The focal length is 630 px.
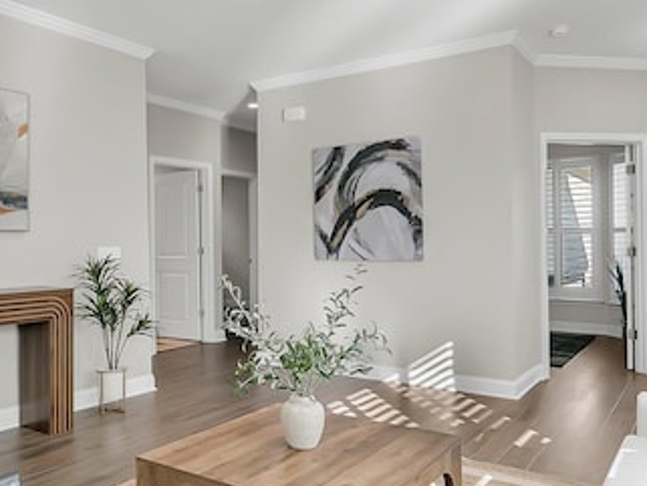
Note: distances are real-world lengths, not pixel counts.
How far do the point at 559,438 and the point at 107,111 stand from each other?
368cm

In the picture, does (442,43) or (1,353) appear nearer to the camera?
(1,353)

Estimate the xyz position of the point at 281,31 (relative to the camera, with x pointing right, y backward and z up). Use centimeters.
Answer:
(-32, -459, 153)

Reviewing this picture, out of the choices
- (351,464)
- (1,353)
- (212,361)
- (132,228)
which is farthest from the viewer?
(212,361)

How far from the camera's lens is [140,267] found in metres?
4.74

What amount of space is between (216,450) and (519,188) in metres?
3.52

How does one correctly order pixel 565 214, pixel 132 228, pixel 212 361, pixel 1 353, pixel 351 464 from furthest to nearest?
pixel 565 214
pixel 212 361
pixel 132 228
pixel 1 353
pixel 351 464

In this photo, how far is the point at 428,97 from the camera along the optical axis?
5073 mm

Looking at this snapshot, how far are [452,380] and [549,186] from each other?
4.32 meters

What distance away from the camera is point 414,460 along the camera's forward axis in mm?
2133

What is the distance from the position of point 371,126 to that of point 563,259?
426cm

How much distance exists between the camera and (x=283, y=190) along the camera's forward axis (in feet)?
18.9

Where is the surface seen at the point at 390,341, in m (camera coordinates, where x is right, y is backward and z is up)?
(0.52, -5.21, -0.80)

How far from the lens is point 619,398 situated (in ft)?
15.8

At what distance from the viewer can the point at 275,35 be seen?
467 cm

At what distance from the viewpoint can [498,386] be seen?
4.79 m

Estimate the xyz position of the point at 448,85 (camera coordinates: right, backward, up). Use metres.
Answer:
(0.94, -4.99, 1.20)

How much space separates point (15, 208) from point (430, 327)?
316cm

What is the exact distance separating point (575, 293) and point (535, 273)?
11.1ft

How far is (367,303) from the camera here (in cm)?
534

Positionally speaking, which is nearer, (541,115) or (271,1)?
(271,1)

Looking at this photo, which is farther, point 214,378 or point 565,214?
point 565,214

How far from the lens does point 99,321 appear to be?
4.32m
